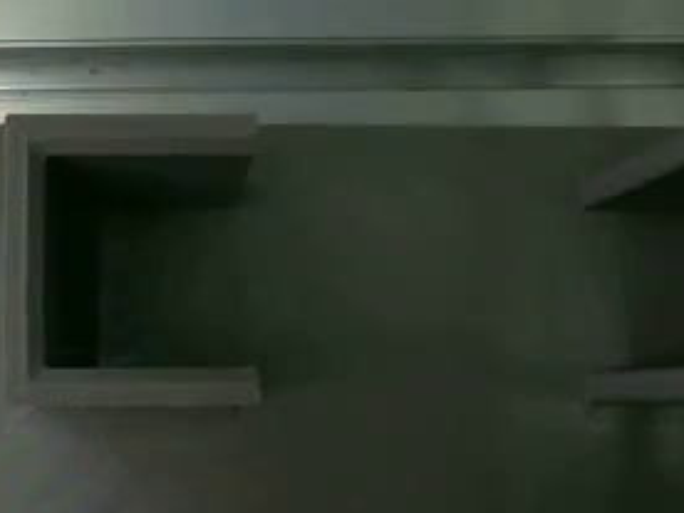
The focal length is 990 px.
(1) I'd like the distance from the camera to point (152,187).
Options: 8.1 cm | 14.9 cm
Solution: 14.9 cm
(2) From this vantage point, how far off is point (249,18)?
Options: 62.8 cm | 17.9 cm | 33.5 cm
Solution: 17.9 cm
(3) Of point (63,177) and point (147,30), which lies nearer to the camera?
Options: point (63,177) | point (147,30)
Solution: point (63,177)
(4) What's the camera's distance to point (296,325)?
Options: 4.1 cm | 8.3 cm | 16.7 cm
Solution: 16.7 cm
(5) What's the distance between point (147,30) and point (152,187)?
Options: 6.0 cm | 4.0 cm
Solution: 4.0 cm
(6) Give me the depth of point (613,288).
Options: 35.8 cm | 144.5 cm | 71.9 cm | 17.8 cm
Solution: 17.8 cm
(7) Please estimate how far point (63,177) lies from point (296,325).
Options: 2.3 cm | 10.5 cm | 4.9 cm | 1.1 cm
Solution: 4.9 cm
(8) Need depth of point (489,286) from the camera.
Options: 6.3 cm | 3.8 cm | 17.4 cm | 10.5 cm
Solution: 17.4 cm
